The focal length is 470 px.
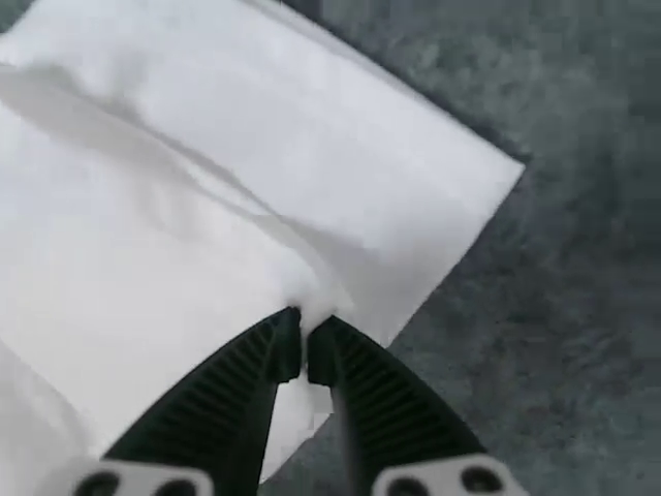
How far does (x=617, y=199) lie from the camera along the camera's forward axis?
0.130 meters

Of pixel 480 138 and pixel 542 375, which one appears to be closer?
pixel 480 138

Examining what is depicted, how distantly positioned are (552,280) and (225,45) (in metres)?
0.115

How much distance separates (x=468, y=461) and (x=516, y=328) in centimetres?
8.0

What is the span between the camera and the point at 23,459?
0.582 ft

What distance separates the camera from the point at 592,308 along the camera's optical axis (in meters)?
0.144

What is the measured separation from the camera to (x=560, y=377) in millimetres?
155

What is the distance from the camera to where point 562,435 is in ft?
0.543

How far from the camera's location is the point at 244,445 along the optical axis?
0.087m

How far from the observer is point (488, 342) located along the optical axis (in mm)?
150

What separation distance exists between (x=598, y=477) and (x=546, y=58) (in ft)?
0.503

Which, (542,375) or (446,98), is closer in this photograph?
(446,98)

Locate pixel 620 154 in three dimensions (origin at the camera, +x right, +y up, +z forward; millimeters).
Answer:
(78, 24, 125)

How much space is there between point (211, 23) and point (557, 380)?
0.498 feet

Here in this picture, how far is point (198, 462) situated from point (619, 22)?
132 millimetres

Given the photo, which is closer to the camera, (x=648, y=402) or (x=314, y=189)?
(x=314, y=189)

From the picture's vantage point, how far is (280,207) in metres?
0.131

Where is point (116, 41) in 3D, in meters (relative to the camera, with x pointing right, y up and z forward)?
(-0.057, 0.055, 0.128)

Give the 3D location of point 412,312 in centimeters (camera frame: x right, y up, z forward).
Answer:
(2.7, -2.1, 14.4)

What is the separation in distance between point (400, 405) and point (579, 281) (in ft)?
0.263

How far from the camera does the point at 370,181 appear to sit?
12.5 cm
